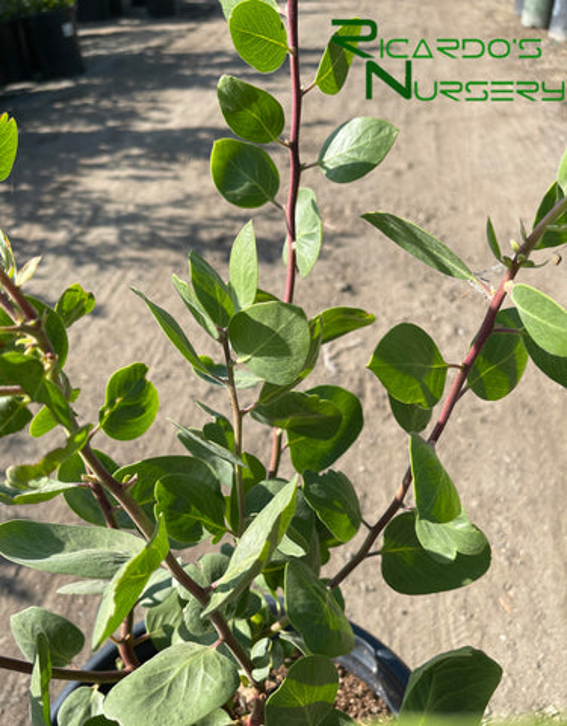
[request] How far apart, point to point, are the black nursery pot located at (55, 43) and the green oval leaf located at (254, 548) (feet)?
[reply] around 11.3 feet
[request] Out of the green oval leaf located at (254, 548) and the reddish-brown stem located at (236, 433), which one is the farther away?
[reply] the reddish-brown stem
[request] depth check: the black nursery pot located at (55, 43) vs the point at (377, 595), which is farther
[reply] the black nursery pot located at (55, 43)
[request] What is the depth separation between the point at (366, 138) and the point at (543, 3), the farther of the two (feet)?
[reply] around 11.1 feet
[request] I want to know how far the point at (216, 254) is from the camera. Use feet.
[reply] around 7.2 feet
